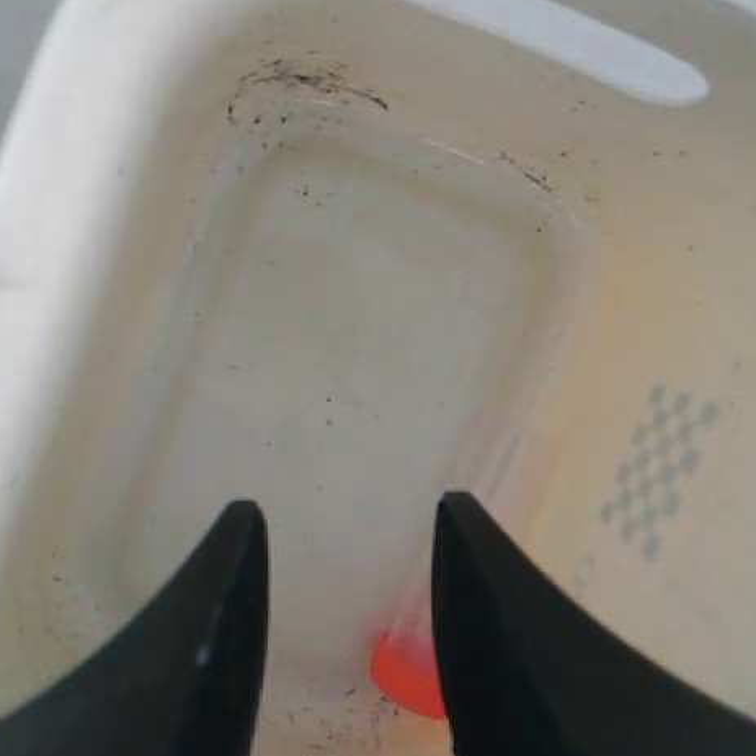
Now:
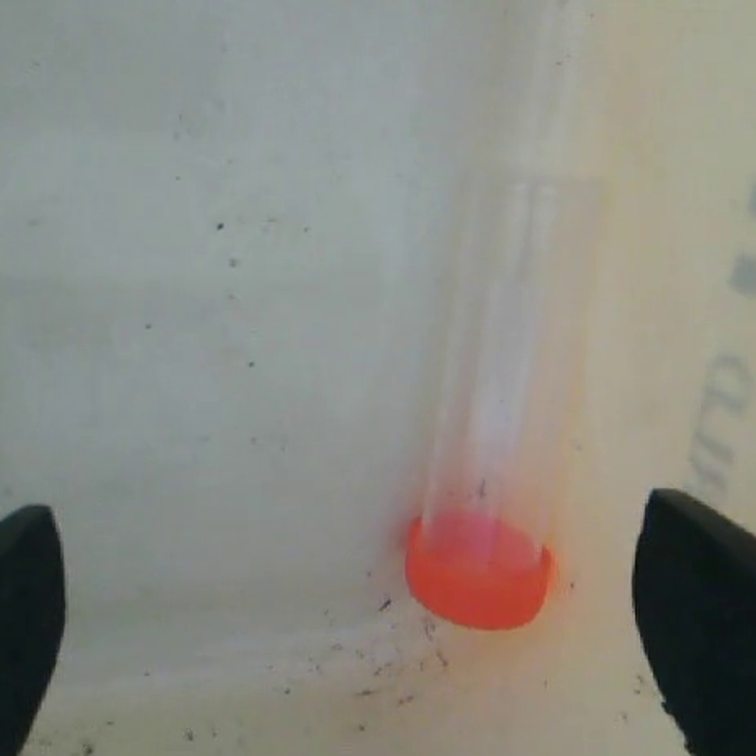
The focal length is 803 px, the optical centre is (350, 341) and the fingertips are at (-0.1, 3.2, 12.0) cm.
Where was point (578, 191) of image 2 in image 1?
[544, 445]
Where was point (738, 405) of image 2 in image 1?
[585, 587]
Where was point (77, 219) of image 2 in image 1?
[254, 372]
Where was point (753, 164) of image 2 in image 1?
[622, 454]
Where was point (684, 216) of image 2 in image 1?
[589, 475]
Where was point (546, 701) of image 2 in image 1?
out of view
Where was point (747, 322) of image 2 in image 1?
[600, 539]
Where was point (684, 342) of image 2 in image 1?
[572, 547]
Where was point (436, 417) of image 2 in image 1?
[417, 563]
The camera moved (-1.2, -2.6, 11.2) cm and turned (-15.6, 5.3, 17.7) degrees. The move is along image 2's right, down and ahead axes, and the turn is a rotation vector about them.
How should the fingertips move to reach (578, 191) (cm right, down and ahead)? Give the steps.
Same point in image 1: (544, 445)
Lens distortion: small
Without the rotation = (544, 445) rotated by (15.6, -5.3, -17.7) degrees = (458, 176)
Disparity in x = 458 - 578 = -120 px
Pixels from centre = 458 - 350 = 108 px
Depth = (focal length * move right - pixels from centre * move ahead) / disparity = (803 * (-1.2) - 108 * 11.2) / (-120) = (-963.6 - 1209.6) / (-120) = -2173.2 / (-120) = 18.1 cm
Right of the camera = (x - centre x) * depth / focal length = (578 - 350) * 18.1 / 803 = 5.1 cm
Down from the camera = (y - centre y) * depth / focal length = (191 - 341) * 18.1 / 803 = -3.4 cm
Offset = (right, down, depth) - fingertips = (5.1, -3.4, 18.1) - (-0.1, 3.2, 12.0) = (5.2, -6.6, 6.1) cm
If I closed now, would that point be between the fingertips? no
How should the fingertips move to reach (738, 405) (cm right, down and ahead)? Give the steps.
Same point in image 1: (585, 587)
Lens distortion: small
Without the rotation = (585, 587) rotated by (15.6, -5.3, -17.7) degrees = (528, 295)
Disparity in x = 528 - 738 = -210 px
Pixels from centre = 528 - 350 = 178 px
Depth = (focal length * move right - pixels from centre * move ahead) / disparity = (803 * (-1.2) - 178 * 11.2) / (-210) = (-963.6 - 1993.6) / (-210) = -2957.2 / (-210) = 14.1 cm
Right of the camera = (x - centre x) * depth / focal length = (738 - 350) * 14.1 / 803 = 6.8 cm
Down from the camera = (y - centre y) * depth / focal length = (405 - 341) * 14.1 / 803 = 1.1 cm
Offset = (right, down, depth) - fingertips = (6.8, 1.1, 14.1) - (-0.1, 3.2, 12.0) = (6.9, -2.1, 2.1) cm
If I closed now, would that point be between the fingertips? no
